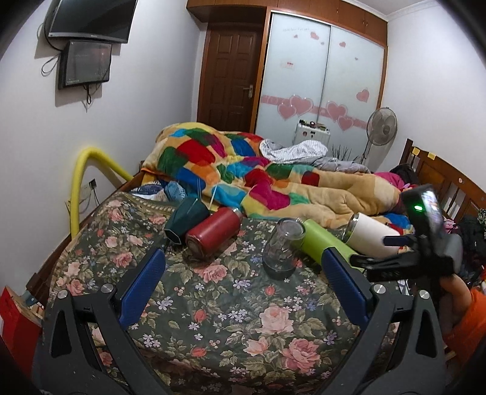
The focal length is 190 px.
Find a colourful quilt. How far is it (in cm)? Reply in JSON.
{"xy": [225, 165], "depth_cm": 87.1}
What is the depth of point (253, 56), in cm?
212.1
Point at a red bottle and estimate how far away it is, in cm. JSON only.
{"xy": [206, 236], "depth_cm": 31.7}
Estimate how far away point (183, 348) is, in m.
0.188
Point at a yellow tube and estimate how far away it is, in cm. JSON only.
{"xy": [93, 152], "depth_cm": 92.3}
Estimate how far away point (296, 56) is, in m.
1.617
